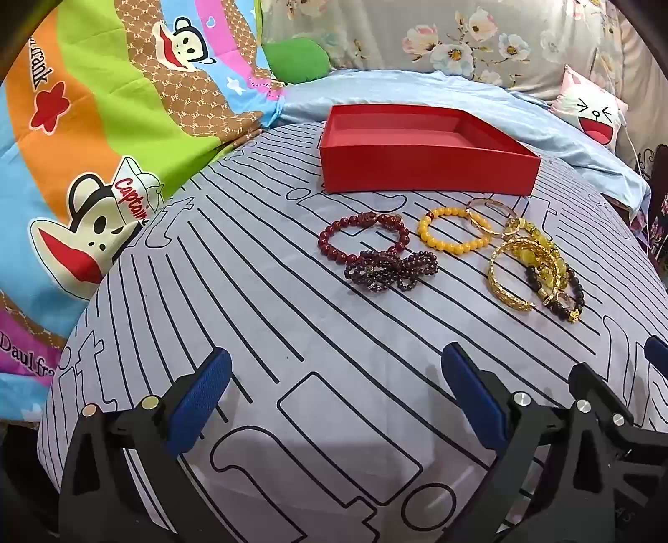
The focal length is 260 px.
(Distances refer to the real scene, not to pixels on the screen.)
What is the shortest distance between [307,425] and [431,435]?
0.06 m

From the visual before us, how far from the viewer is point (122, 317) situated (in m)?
0.16

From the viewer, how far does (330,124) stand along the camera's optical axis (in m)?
0.32

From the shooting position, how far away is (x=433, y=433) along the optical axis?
3.88 inches

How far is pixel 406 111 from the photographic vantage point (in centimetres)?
37.2

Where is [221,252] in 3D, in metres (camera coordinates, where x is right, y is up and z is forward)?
(-0.096, 0.016, 0.204)

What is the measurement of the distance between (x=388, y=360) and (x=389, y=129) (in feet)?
1.33

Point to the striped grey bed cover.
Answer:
[292, 326]

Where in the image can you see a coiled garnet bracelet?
(390, 272)

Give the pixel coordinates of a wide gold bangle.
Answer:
(496, 284)

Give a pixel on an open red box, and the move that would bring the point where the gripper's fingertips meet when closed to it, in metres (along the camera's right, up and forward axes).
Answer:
(425, 166), offset (0.087, 0.133, 0.088)

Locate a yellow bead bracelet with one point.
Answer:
(424, 225)

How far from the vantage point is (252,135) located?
0.45m

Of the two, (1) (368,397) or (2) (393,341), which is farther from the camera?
(2) (393,341)

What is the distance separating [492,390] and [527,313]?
101mm

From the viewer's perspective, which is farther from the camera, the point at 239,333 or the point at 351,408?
the point at 239,333

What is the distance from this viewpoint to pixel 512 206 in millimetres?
218

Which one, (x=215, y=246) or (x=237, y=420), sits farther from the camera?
(x=215, y=246)

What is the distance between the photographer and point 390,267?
0.17 metres

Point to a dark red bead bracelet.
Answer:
[322,244]

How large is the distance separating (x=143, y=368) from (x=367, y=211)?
8.70 inches

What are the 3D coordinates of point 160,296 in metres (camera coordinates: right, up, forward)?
(-0.141, -0.021, 0.173)

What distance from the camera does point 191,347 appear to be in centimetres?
14.3
